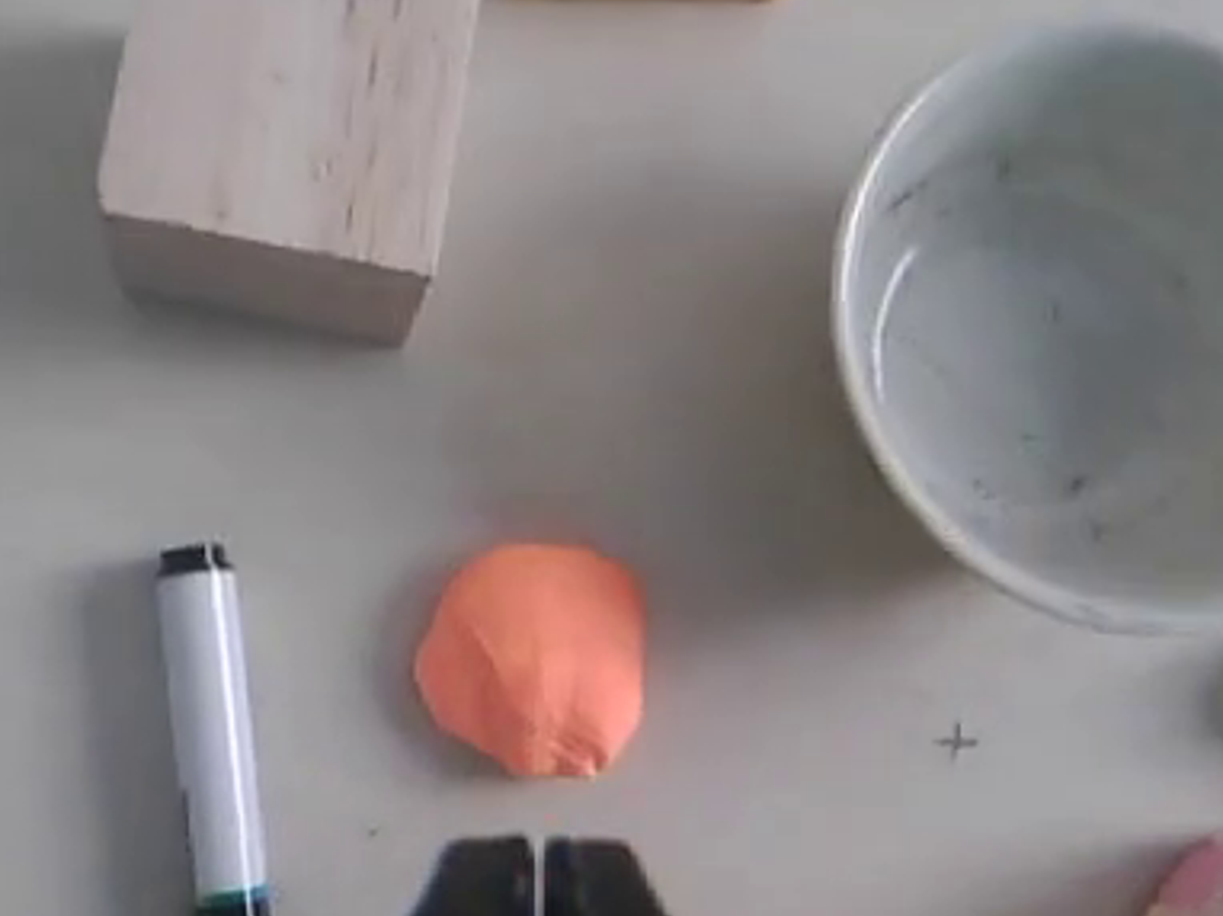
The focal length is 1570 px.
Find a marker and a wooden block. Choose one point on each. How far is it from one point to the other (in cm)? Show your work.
Marker: at (200, 590), depth ≈ 31.5 cm
Wooden block: at (292, 81), depth ≈ 28.5 cm
Difference in the image plane ≈ 9.6 cm
Depth difference = 31.5 - 28.5 = 3.0 cm
Total distance = √(difference in the image plane² + depth difference²) = √(9.6² + 3.0²) = 10.1 cm
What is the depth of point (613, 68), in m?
0.360
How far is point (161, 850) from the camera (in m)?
0.321
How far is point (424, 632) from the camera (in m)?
0.336
